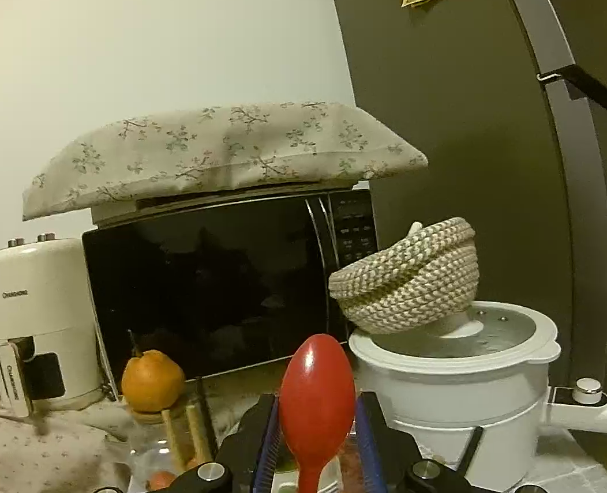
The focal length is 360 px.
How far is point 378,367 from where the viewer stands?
11.68 inches

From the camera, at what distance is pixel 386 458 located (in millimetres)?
75

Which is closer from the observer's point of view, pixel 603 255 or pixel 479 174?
pixel 603 255

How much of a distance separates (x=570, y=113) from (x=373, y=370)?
1.432 ft

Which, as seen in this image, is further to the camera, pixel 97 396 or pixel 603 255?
pixel 97 396

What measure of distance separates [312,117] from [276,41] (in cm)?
51.7

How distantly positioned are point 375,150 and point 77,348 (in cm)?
56.8

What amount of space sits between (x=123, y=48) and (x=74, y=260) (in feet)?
1.984

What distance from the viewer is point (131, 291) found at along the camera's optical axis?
43.9 cm

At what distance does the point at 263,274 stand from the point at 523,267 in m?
0.404

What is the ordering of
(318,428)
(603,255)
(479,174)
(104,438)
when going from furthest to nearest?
(479,174)
(104,438)
(603,255)
(318,428)

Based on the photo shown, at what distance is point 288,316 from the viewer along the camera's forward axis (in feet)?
1.672

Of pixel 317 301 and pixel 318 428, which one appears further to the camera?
pixel 317 301

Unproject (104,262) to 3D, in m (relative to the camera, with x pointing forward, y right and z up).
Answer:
(0.428, -0.268, -0.010)

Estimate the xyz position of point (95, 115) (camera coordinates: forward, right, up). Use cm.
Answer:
(72.0, -49.9, 34.2)

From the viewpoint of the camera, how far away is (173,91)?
78.4 cm

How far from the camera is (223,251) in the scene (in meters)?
0.483

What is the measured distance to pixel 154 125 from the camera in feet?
1.462

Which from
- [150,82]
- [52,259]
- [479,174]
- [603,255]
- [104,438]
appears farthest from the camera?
[150,82]

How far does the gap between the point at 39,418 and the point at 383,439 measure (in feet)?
1.940

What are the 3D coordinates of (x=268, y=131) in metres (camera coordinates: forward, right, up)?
(0.494, -0.050, 0.168)

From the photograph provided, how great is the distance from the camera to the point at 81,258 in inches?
20.43

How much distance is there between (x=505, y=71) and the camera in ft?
1.495
